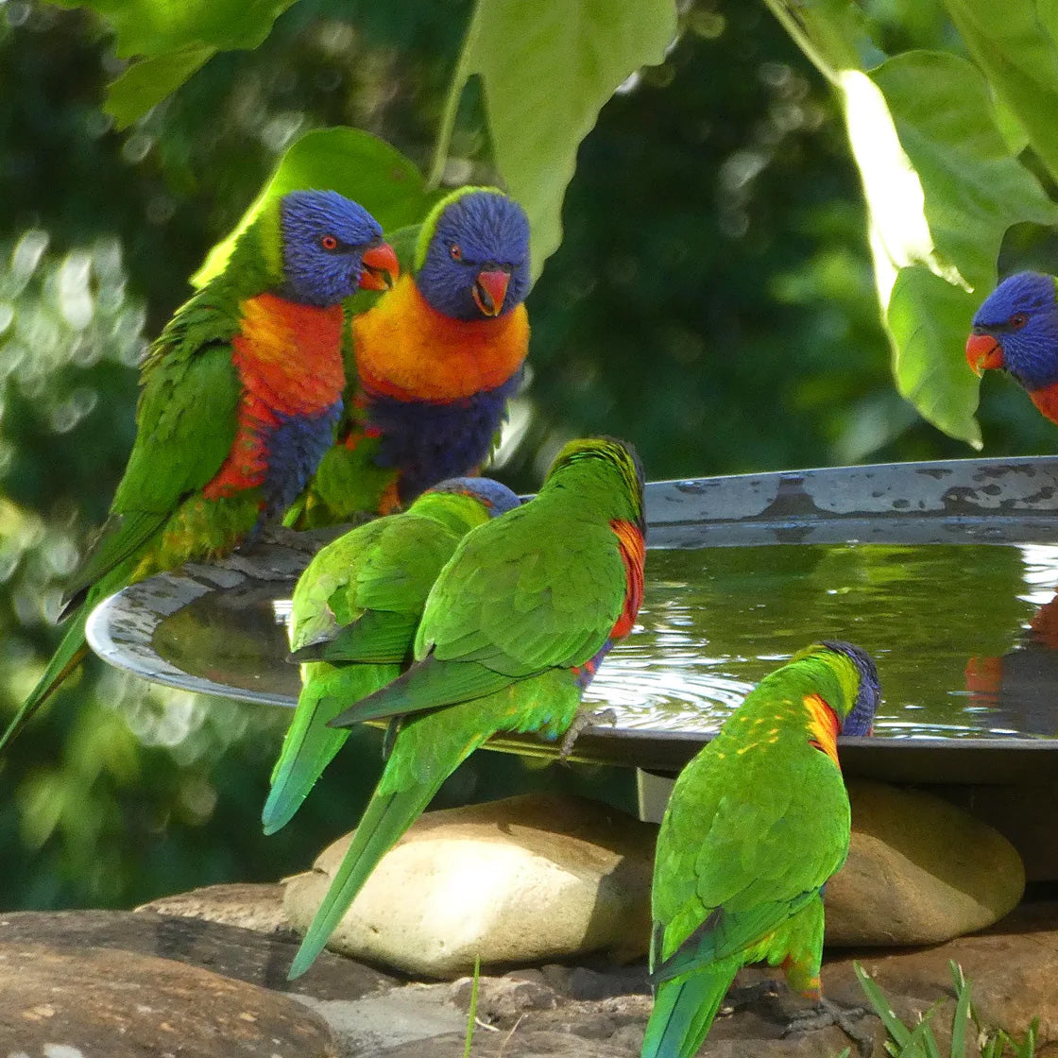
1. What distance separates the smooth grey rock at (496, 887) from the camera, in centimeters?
Along the camera's viewing axis, the smooth grey rock at (496, 887) is 108.0 centimeters out.
